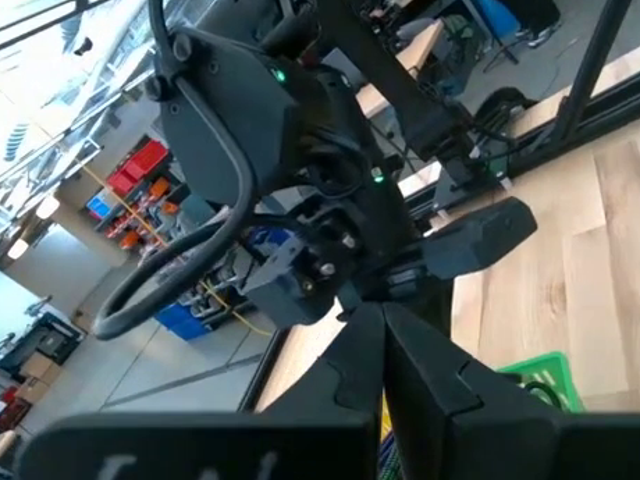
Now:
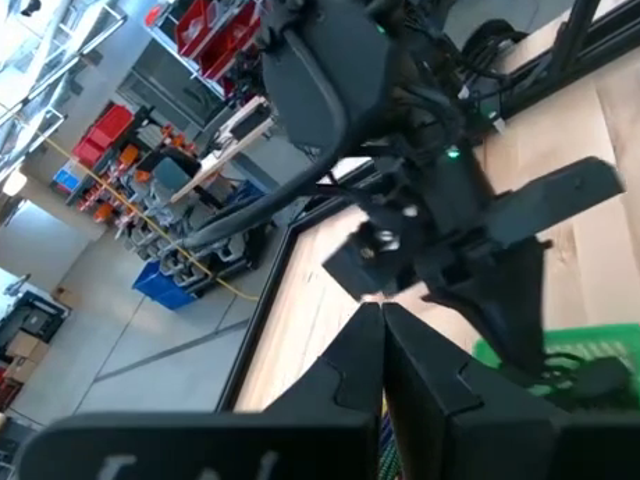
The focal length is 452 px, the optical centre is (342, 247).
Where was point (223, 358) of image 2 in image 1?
[232, 393]
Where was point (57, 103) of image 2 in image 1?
[96, 134]
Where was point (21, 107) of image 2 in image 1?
[63, 137]
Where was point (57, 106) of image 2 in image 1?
[96, 137]
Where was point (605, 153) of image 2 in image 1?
[597, 215]
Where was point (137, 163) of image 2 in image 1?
[166, 195]
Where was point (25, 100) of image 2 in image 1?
[68, 131]
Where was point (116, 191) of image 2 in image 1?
[144, 220]
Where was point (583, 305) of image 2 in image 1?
[569, 353]
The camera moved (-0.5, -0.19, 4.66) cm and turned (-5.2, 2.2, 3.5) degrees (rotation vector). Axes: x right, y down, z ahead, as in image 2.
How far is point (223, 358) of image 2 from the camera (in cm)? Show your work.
Same point in image 1: (232, 393)
Lens distortion: small
With the camera's turn undone = (232, 393) rotated by (5.2, -2.2, -3.5) degrees = (224, 357)
Parallax in x = 224 − 223 = 1 px, too small to triangulate
Estimated depth ≈ 282.2 cm
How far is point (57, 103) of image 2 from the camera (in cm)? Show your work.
Same point in image 1: (96, 134)
Lens distortion: small
With the camera's turn undone = (96, 134) rotated by (5.2, -2.2, -3.5) degrees = (58, 103)
Parallax in x = 58 − 57 = 1 px, too small to triangulate
Estimated depth ≈ 489.6 cm
